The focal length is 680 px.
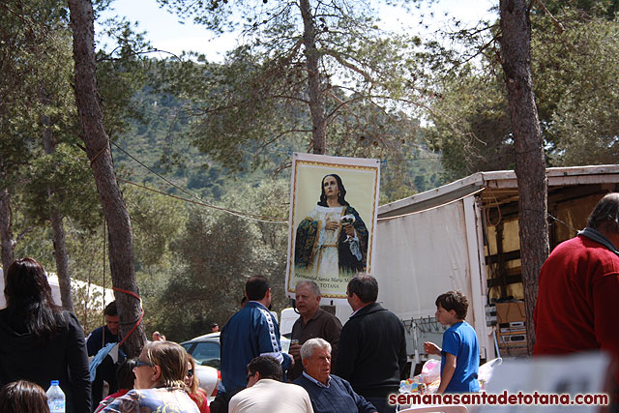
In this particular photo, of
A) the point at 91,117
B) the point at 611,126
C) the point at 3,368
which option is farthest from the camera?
the point at 611,126

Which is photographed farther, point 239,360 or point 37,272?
point 239,360

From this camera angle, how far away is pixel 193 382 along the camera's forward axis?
13.5ft

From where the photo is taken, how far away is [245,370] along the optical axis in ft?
17.4

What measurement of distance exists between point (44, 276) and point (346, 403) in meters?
2.13

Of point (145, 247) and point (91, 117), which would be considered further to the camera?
point (145, 247)

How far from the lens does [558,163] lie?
22.0 meters

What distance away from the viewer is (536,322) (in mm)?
3232

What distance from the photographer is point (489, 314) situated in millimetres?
9086

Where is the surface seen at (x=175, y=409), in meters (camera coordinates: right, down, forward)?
(-0.67, 1.01, 3.39)

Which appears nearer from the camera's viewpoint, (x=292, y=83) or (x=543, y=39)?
(x=543, y=39)

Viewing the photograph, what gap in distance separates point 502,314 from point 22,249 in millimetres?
21847

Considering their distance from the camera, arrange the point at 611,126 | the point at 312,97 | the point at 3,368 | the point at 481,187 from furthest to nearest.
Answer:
the point at 611,126
the point at 312,97
the point at 481,187
the point at 3,368

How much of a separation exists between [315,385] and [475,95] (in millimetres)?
8537

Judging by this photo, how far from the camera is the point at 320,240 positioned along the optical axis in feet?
28.0

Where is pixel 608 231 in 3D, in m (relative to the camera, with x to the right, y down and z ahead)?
(1.37, 0.12, 3.13)

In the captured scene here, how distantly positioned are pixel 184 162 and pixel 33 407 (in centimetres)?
1095

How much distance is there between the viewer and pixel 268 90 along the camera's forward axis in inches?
523

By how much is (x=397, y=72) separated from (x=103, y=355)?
8.85 m

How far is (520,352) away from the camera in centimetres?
981

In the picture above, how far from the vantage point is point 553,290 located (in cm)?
307

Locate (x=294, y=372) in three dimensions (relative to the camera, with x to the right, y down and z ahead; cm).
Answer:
(-14, 151, 620)

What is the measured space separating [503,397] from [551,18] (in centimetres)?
777
